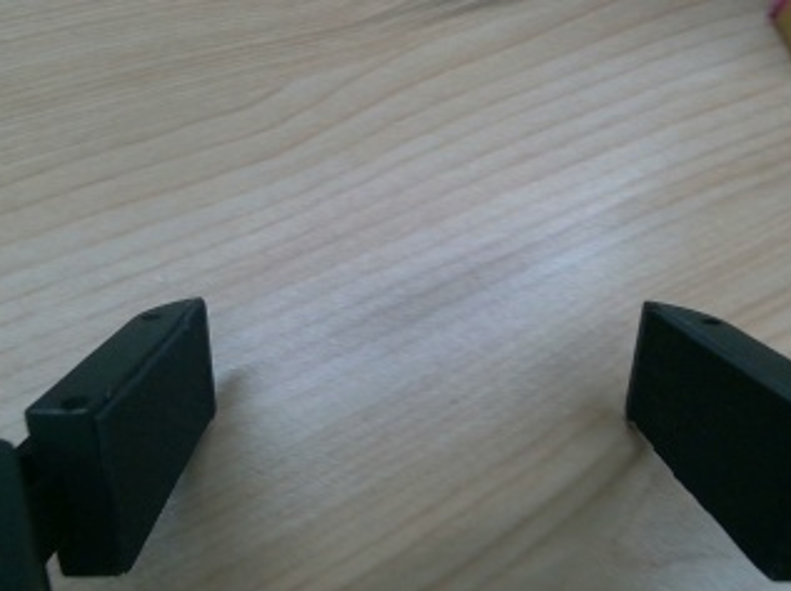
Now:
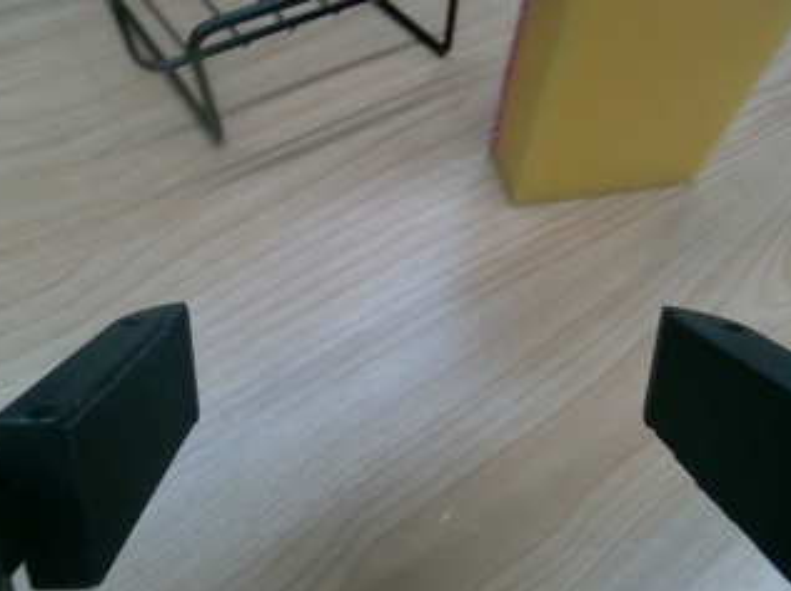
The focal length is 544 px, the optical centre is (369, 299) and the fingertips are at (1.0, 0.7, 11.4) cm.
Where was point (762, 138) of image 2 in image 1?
out of view
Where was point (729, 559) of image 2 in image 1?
out of view
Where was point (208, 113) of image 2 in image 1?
out of view
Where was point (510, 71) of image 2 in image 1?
out of view
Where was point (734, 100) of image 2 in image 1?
out of view
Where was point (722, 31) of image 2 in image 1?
out of view
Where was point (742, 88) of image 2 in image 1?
out of view
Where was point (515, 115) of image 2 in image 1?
out of view
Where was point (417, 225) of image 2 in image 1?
[687, 88]
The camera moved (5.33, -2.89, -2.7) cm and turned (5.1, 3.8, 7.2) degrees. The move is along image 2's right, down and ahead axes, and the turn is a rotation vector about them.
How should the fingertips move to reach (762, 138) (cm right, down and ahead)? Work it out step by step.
Same point in image 1: out of view, so can't triangulate
Estimated depth: about 20.9 cm
Right of the camera: about 15.3 cm
Down from the camera: about -6.3 cm
From the fingertips = (right, down, depth) - fingertips = (15.3, -6.3, 20.9) - (1.0, 0.7, 11.4) = (14.3, -7.0, 9.5) cm
Between the fingers? no
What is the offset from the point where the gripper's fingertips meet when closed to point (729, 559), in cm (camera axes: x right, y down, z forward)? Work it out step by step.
Same point in image 1: out of view, so can't triangulate
Estimated depth: about 12.8 cm
Right of the camera: about 8.6 cm
Down from the camera: about 6.2 cm
From the fingertips = (right, down, depth) - fingertips = (8.6, 6.2, 12.8) - (1.0, 0.7, 11.4) = (7.6, 5.5, 1.4) cm
Between the fingers? no
